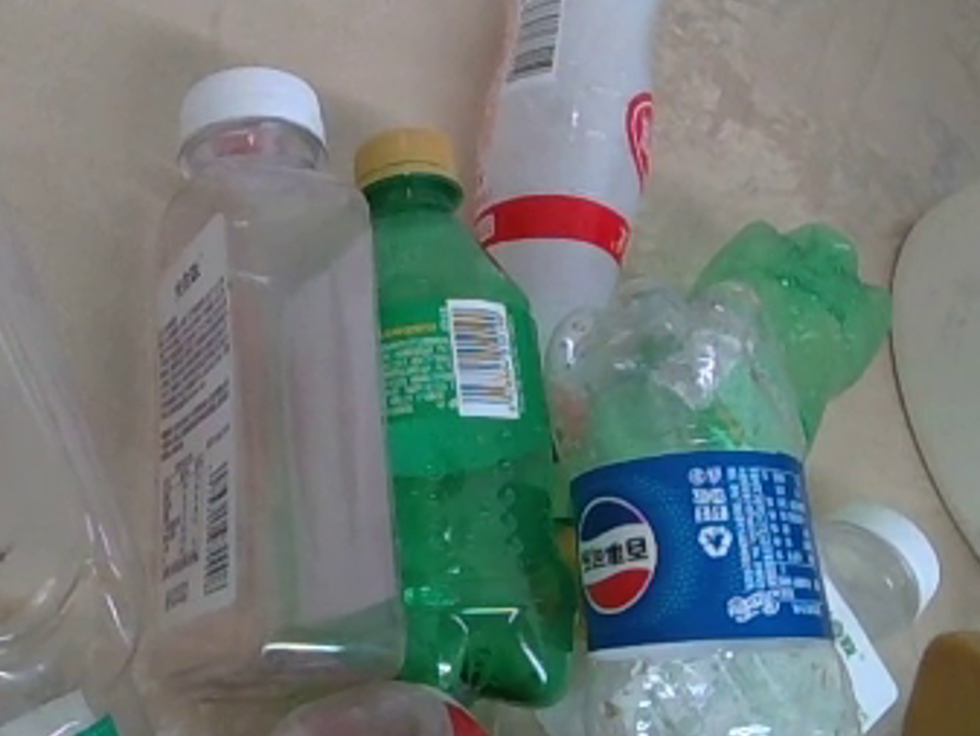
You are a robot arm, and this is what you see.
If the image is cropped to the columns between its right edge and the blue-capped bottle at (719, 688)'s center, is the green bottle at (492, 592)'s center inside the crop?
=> no
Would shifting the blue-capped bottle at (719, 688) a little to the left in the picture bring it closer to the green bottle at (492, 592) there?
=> yes
